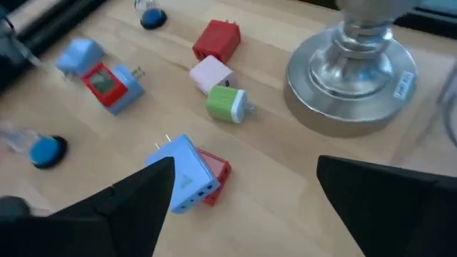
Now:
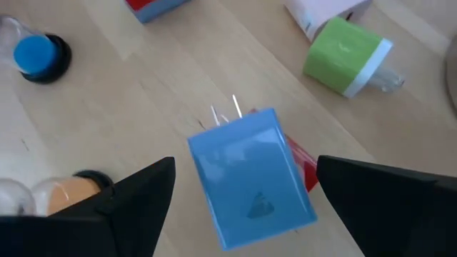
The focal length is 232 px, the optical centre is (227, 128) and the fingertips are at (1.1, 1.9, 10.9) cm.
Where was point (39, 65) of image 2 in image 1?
[46, 156]
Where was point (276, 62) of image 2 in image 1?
[196, 116]
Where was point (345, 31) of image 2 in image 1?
[221, 90]
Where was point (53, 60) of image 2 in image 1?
[57, 150]
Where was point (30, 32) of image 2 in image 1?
[42, 137]
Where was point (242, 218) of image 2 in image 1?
[178, 189]
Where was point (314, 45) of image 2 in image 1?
[208, 101]
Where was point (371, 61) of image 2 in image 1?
[235, 101]
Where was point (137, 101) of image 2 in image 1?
[116, 161]
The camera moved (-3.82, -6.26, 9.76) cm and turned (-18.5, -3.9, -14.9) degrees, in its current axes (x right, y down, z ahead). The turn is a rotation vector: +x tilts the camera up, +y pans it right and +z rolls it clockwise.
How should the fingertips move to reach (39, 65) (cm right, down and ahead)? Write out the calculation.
Same point in image 1: (46, 156)
Lens distortion: small
Without the rotation = (46, 156) rotated by (18.5, 3.9, 14.9) degrees = (71, 36)
Shift in x = 71 − 39 = 32 px
Pixels from centre = 71 − 227 = -156 px
Depth = (focal length × move right − pixels from centre × move ahead) ÷ shift = (232 × (-3.82) − (-156) × 9.76) ÷ 32 = (-886.24 − (-1522.56)) ÷ 32 = 636.32 ÷ 32 = 19.9 cm
Right of the camera ≈ -16.4 cm
Down from the camera ≈ -5.4 cm
From the fingertips = (right, down, depth) − fingertips = (-16.4, -5.4, 19.9) − (1.1, 1.9, 10.9) = (-17.5, -7.3, 9.0) cm
Between the fingers? no
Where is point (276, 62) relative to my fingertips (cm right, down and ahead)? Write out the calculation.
Same point in image 1: (196, 116)
Lens distortion: small
Without the rotation = (196, 116) rotated by (18.5, 3.9, 14.9) degrees = (225, 32)
Shift in x = 225 − 276 = -51 px
Pixels from centre = 225 − 227 = -2 px
Depth = (focal length × move right − pixels from centre × move ahead) ÷ shift = (232 × (-3.82) − (-2) × 9.76) ÷ (-51) = (-886.24 − (-19.52)) ÷ (-51) = -866.72 ÷ (-51) = 17.0 cm
Right of the camera = (x − centre x) × depth ÷ focal length = (276 − 227) × 17.0 ÷ 232 = 3.6 cm
Down from the camera = (y − centre y) × depth ÷ focal length = (62 − 128) × 17.0 ÷ 232 = -4.8 cm
From the fingertips = (right, down, depth) − fingertips = (3.6, -4.8, 17.0) − (1.1, 1.9, 10.9) = (2.5, -6.7, 6.1) cm
Between the fingers? no
